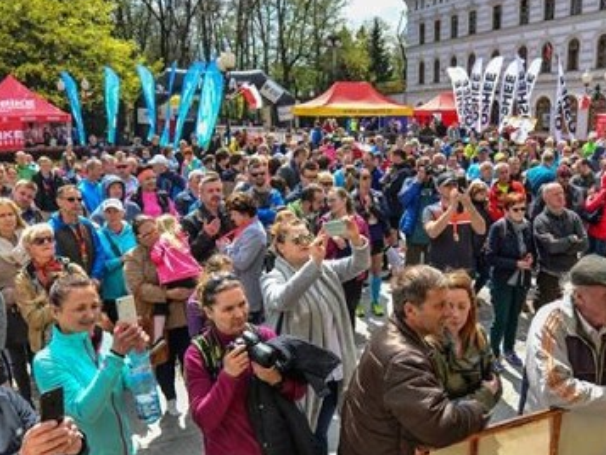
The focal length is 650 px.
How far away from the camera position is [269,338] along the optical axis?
349 centimetres

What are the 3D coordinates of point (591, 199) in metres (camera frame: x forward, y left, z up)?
(9.50, -4.28, 0.39)

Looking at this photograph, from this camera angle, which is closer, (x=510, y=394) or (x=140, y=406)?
(x=140, y=406)

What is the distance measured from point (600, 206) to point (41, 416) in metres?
8.99

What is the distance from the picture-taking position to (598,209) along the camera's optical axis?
9559 millimetres

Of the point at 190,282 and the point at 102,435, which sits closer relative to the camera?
the point at 102,435

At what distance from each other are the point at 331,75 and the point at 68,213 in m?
55.5

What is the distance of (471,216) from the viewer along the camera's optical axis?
6771 millimetres

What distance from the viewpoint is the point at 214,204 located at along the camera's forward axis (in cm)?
673

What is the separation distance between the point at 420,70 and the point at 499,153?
51.6 m

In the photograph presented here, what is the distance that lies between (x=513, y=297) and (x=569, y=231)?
926 mm

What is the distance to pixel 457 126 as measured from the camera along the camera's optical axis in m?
34.8

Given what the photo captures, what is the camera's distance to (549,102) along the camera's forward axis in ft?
163

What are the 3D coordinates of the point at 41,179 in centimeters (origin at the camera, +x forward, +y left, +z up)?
(1202, 464, 83)

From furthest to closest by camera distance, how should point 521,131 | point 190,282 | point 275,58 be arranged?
point 275,58 → point 521,131 → point 190,282

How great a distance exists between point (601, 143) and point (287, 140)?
497 inches

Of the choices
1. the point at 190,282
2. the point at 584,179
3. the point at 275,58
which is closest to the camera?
the point at 190,282

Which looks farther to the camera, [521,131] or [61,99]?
[61,99]

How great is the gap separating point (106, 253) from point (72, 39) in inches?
1052

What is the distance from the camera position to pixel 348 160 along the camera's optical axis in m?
16.1

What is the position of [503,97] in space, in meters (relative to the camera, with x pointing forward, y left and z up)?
(24.48, -7.54, 4.79)

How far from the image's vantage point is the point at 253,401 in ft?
10.8

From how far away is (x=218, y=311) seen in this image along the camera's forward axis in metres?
3.41
